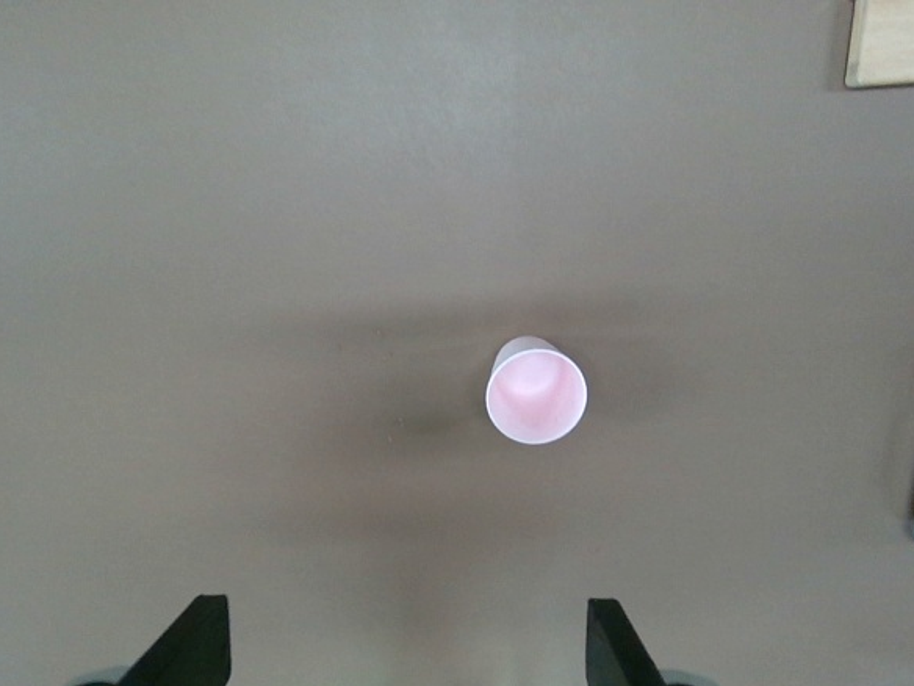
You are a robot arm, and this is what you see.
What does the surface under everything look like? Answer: It is a smooth, plain, greyish-beige surface with soft shadows on it.
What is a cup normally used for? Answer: A cup is normally used for holding drinks.
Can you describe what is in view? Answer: A small cup with a pale pink inside and a white rim stands near the middle of a plain greyish surface. Two dark gripper fingers show at the bottom edge, and the corner of a light, wood-coloured object is at the top right. A small part of something dark is just visible at the right edge.
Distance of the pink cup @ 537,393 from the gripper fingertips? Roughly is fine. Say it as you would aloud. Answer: thirty-eight centimetres
